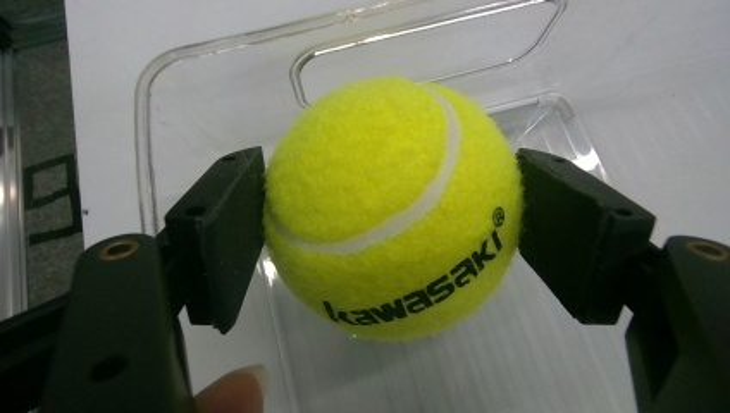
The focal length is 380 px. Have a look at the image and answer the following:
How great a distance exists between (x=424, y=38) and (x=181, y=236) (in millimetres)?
151

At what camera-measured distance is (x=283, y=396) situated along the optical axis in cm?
12.9

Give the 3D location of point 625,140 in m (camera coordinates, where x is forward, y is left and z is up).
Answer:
(0.160, -0.113, 0.029)

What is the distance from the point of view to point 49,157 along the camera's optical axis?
3.082ft

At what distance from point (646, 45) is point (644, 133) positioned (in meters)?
0.048

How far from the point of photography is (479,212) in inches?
2.64

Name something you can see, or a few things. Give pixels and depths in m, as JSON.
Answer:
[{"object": "fuzzy yellow-green tennis ball", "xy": [391, 207], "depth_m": 0.064}]

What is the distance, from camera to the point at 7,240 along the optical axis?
845 mm

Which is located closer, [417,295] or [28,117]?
[417,295]

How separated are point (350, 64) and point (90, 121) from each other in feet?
0.417

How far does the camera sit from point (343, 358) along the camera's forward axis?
133 millimetres

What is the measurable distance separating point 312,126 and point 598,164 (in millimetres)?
137

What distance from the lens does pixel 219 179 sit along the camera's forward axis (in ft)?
0.269

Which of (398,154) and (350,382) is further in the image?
(350,382)

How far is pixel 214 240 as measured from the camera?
7.1 centimetres

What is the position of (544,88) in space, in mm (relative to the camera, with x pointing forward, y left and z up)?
(167, -81, 53)

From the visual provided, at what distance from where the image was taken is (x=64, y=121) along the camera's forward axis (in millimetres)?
967
